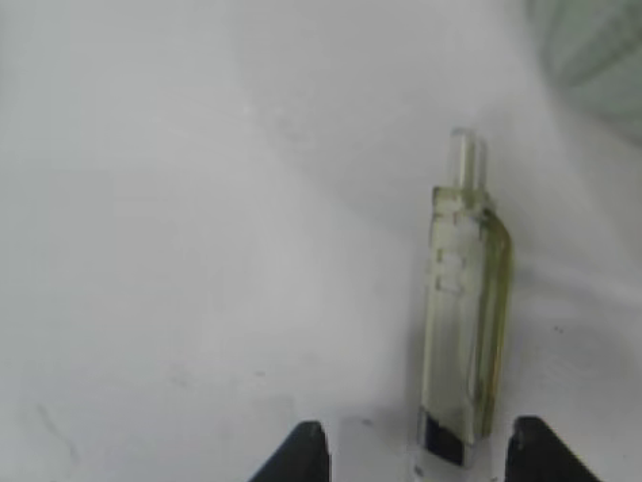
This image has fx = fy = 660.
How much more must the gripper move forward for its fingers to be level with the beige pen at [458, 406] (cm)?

0.7

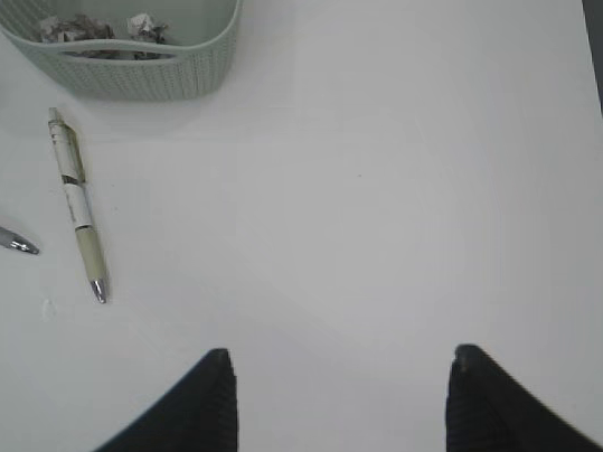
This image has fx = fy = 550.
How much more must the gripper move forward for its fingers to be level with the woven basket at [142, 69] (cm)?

27.9

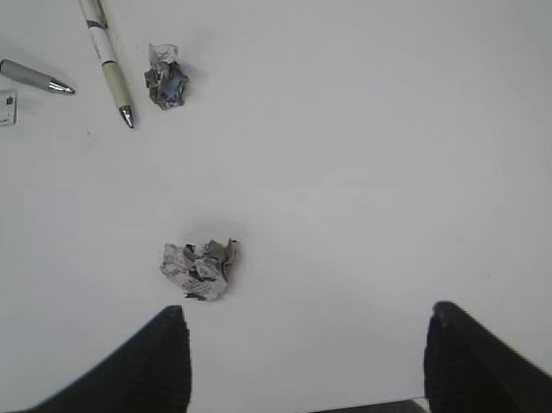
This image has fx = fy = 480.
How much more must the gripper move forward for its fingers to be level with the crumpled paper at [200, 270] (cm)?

17.6

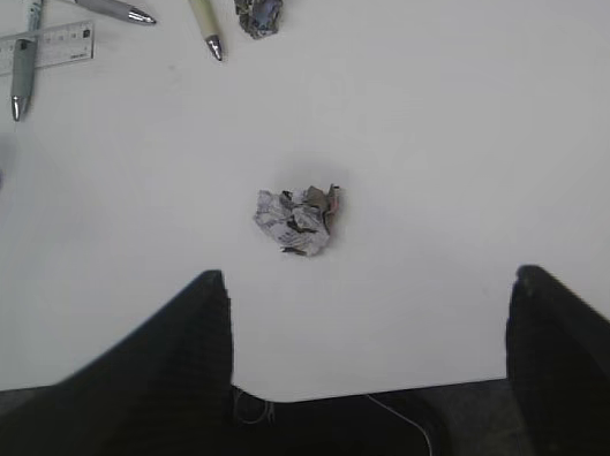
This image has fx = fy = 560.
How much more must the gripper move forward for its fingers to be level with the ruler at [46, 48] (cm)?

29.6

